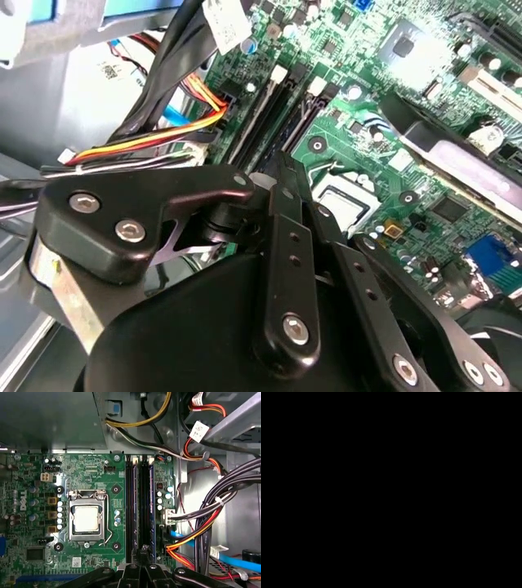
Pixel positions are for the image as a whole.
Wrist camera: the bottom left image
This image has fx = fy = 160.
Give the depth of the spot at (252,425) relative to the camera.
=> 13.7 cm.
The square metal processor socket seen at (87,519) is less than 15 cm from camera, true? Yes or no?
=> No.
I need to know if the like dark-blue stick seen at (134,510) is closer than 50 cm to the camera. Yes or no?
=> Yes.
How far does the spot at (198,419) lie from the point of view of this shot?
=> 22.3 cm.
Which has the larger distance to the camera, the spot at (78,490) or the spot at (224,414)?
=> The spot at (78,490).
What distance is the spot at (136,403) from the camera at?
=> 23.9 cm.
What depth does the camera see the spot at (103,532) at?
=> 21.0 cm.
